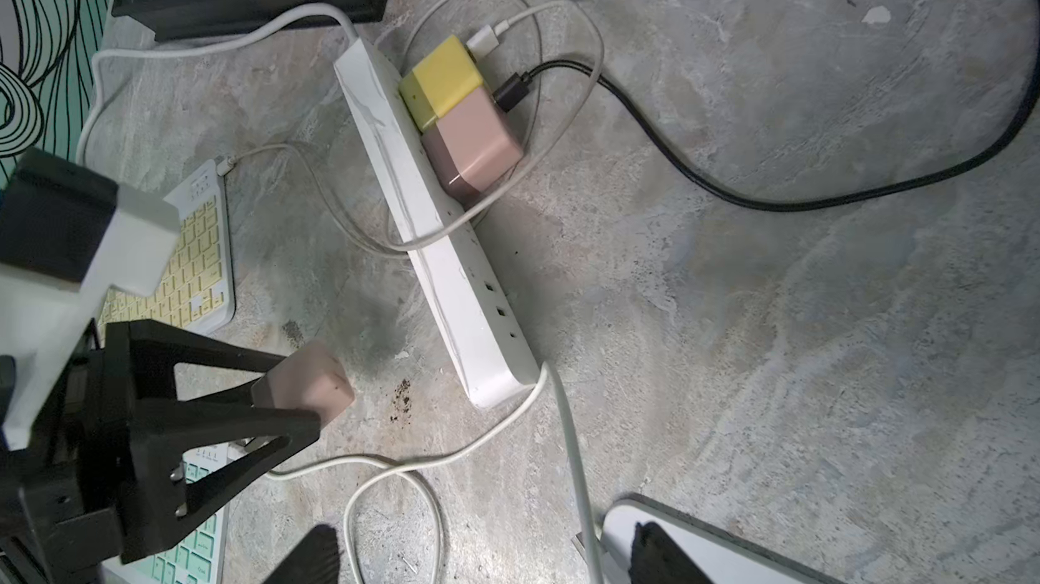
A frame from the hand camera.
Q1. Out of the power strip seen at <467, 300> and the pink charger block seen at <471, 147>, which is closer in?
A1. The power strip

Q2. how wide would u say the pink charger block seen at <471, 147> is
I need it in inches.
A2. 1.8 inches

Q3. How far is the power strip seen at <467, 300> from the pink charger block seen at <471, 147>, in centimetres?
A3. 8.4 centimetres

